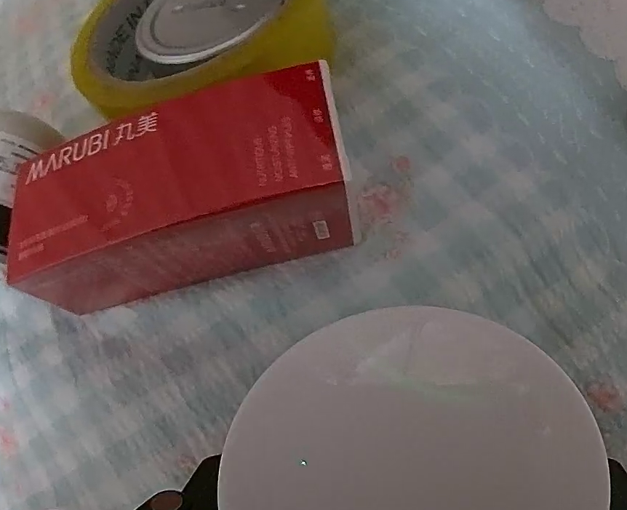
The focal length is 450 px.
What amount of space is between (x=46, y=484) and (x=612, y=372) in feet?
0.656

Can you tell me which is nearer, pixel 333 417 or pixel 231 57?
pixel 333 417

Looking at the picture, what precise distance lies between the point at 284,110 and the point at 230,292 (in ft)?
0.189

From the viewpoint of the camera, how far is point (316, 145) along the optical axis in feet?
0.356

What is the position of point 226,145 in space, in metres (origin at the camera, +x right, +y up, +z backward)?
(-0.023, 0.028, -0.113)

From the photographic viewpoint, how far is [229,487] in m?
0.072

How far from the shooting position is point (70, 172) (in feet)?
0.398

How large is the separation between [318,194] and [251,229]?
0.071ft

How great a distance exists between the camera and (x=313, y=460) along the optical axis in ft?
0.237

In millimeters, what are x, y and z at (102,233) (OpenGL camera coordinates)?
(-58, 7, -112)

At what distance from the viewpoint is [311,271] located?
13.6 cm

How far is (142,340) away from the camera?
0.141 metres

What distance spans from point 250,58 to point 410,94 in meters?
0.058

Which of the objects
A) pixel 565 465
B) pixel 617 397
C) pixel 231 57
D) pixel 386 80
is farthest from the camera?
pixel 386 80

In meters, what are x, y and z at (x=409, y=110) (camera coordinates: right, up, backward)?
(0.031, 0.051, -0.147)

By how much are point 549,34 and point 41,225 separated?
0.195 meters

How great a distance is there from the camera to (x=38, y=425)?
139 millimetres

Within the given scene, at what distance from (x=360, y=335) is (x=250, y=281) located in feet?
0.211

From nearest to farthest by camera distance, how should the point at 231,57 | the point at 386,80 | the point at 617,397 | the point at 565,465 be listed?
1. the point at 565,465
2. the point at 617,397
3. the point at 231,57
4. the point at 386,80

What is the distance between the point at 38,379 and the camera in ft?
0.476

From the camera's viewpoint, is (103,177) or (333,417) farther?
(103,177)

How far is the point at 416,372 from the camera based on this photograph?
0.250 ft
